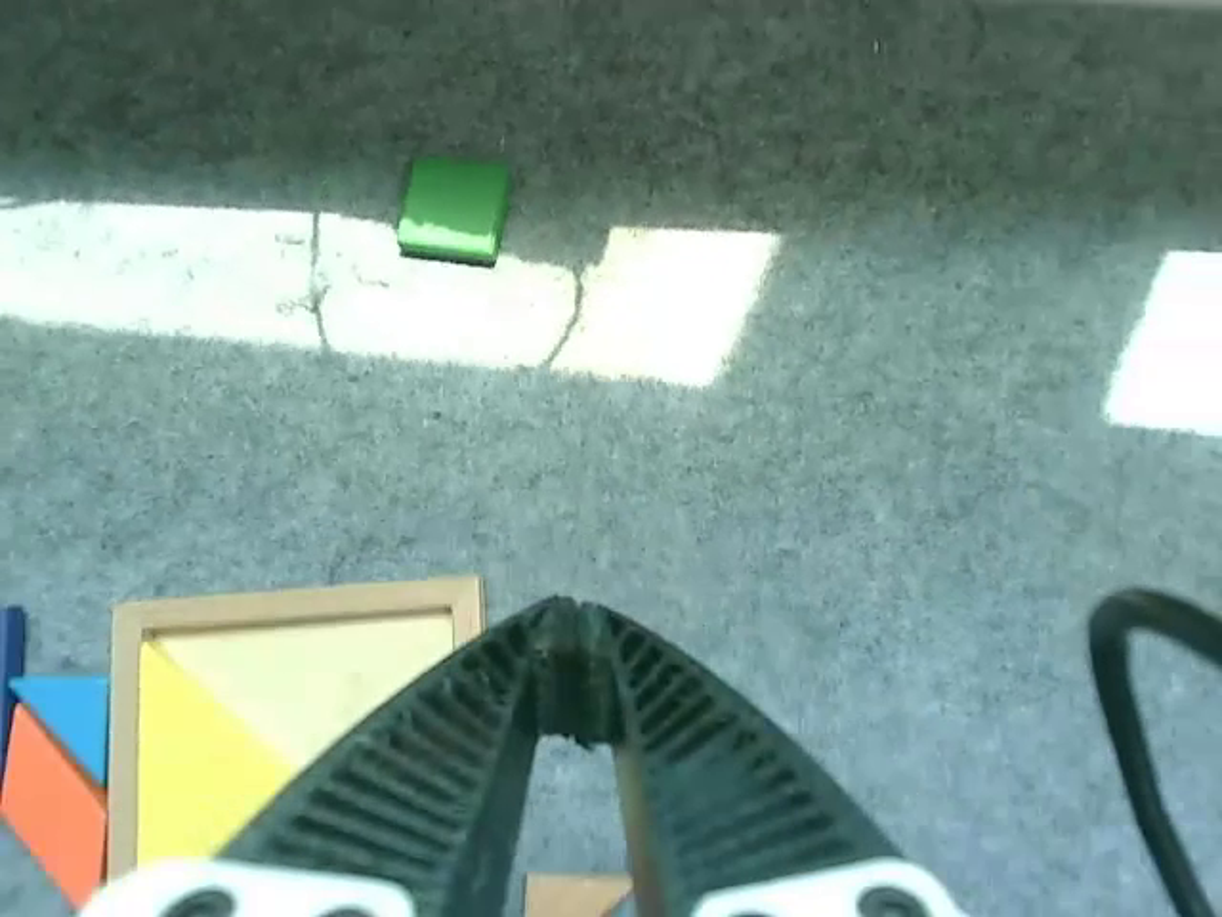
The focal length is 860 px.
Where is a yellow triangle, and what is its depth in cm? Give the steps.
Position in the image: (205, 774)
Edge pixels: (138, 754), (273, 754)
Span in pixels = 273 - 138 = 135 px
Physical span ≈ 4.3 cm
Distance = focal length × physical span / span in pixels = 860 × 4.3 / 135 = 27.4 cm
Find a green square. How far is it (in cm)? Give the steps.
Position in the image: (455, 201)
Edge pixels: (402, 203), (505, 216)
Span in pixels = √((505 - 402)² + (216 - 203)²) = 104 px
Physical span ≈ 3.7 cm
Distance = focal length × physical span / span in pixels = 860 × 3.7 / 104 = 30.6 cm
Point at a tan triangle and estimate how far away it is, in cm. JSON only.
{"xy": [298, 682], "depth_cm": 28.4}
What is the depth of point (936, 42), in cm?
33.1
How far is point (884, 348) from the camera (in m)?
0.31
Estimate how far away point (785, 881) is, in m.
0.08
